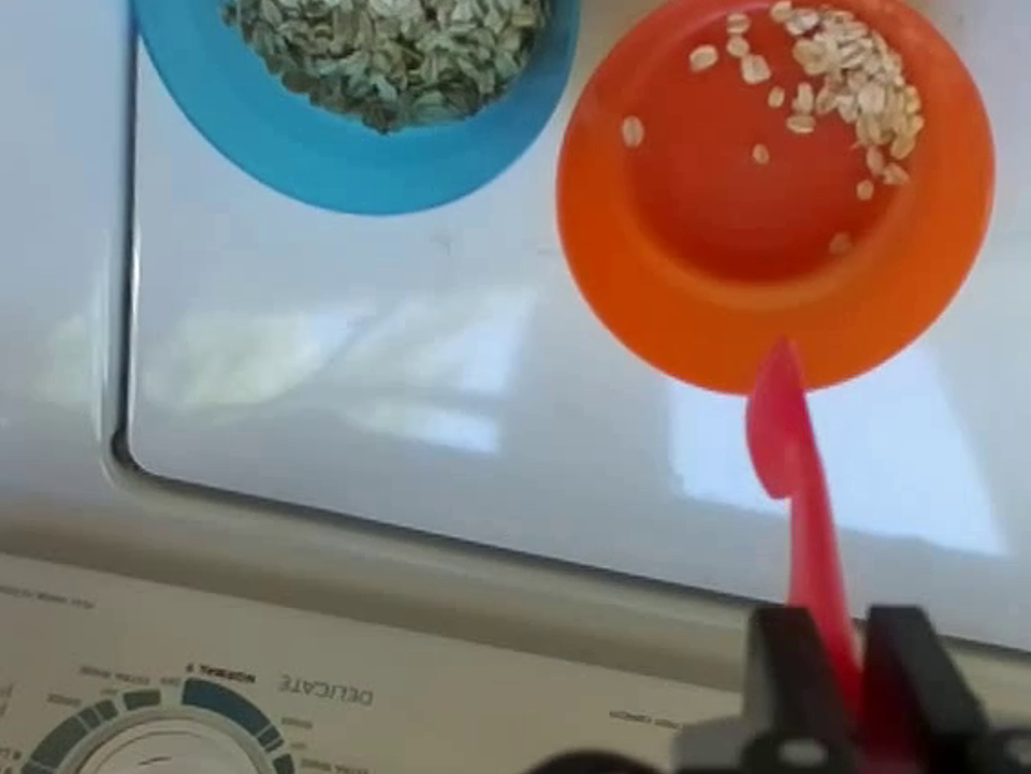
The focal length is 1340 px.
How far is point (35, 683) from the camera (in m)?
0.453
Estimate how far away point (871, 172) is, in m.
0.404
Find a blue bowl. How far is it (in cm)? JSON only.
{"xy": [365, 172], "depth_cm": 39.0}
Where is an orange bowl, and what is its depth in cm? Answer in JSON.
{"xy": [697, 227], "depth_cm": 41.7}
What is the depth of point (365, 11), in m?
0.377
